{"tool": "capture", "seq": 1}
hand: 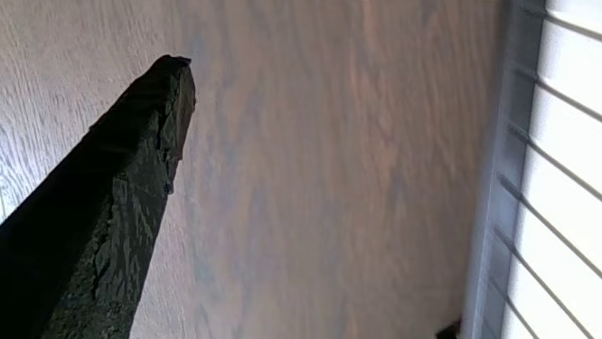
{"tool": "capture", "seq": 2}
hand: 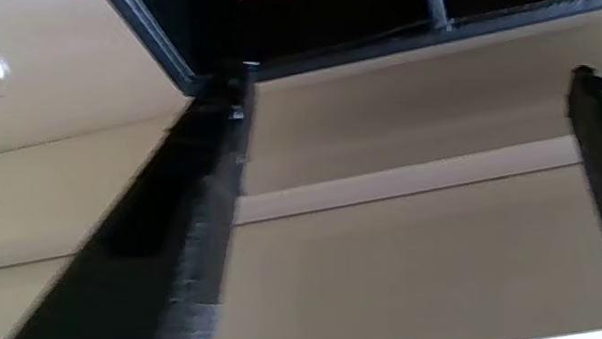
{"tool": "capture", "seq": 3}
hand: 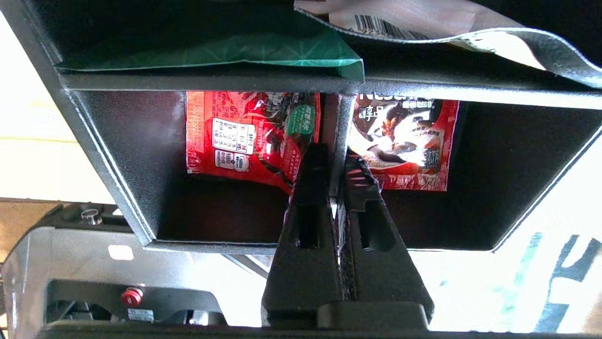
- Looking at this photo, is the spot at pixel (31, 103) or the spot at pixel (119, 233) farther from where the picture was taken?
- The spot at pixel (119, 233)
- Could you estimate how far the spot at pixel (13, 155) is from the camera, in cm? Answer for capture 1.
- 44.4 cm
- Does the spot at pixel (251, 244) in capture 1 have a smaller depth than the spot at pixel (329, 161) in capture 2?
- No
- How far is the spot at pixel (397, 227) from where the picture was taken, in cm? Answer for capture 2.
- 18.3 cm
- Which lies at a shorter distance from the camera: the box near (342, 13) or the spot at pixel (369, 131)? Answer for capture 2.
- The box near (342, 13)
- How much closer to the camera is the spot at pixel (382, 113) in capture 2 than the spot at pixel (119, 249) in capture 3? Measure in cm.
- 22.5 cm
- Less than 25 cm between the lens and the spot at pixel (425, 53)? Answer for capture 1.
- No
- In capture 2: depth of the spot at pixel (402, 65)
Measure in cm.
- 21.8 cm
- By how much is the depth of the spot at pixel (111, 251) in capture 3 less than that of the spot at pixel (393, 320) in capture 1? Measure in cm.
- 14.8 cm
